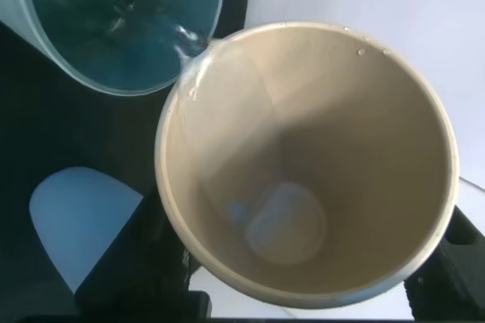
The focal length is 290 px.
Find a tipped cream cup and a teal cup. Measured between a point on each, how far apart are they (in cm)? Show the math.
Tipped cream cup: pixel (304, 161), depth ≈ 13.6 cm
Teal cup: pixel (119, 45), depth ≈ 12.7 cm
Gap in the image plane ≈ 9.7 cm
Depth gap = 13.6 - 12.7 = 0.9 cm
Total distance = sqrt(gap in the image plane^2 + depth gap^2) = sqrt(9.7^2 + 0.9^2) = 9.7 cm
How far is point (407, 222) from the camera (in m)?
0.081
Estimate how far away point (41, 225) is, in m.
0.198
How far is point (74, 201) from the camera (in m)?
0.193
